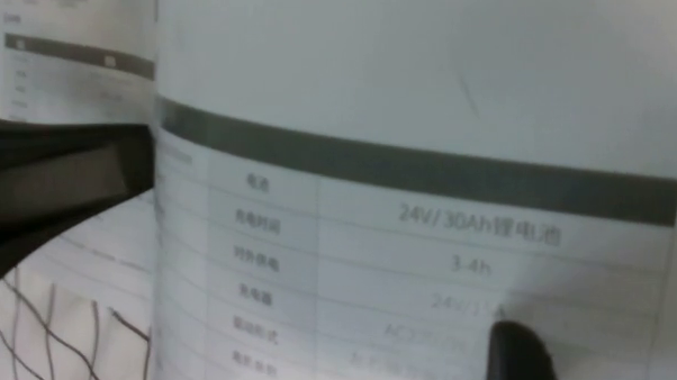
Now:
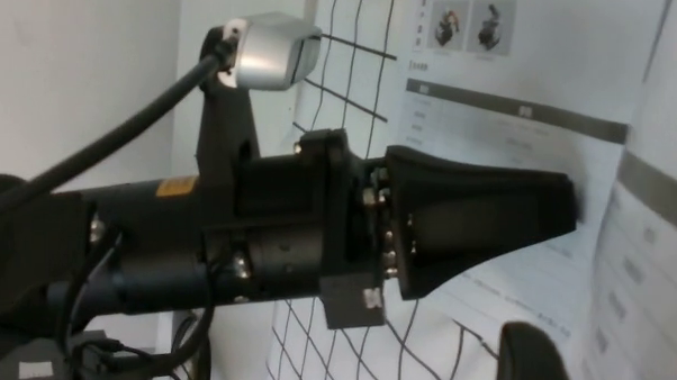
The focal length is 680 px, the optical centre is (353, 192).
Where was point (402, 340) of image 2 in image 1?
[45, 324]
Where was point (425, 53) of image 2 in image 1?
[16, 3]
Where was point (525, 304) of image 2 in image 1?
[138, 264]
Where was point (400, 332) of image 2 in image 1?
[43, 315]
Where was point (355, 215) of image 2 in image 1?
out of view
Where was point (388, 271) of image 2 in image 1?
out of view
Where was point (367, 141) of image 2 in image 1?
out of view
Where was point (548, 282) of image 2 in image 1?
[150, 240]
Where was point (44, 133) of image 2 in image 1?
out of view
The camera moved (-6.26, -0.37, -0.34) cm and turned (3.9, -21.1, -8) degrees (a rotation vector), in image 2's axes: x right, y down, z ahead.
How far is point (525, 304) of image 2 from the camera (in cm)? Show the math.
In image 1: (138, 264)
Lens distortion: small
Corrected for the turn = (138, 264) rotated by (-3.9, 21.1, 8) degrees = (383, 295)
Disparity in x = 383 − 525 = -142 px
Pixels from centre = 383 − 353 = 30 px
Depth = (focal length × move right − pixels from centre × move ahead) ÷ disparity = (680 × (-6.26) − 30 × (-0.34)) ÷ (-142) = (-4256.8 − (-10.2)) ÷ (-142) = -4246.6 ÷ (-142) = 29.9 cm
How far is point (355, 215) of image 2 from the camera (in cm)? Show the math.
In image 1: out of view, so can't triangulate
Depth by eye ≈ 26.4 cm
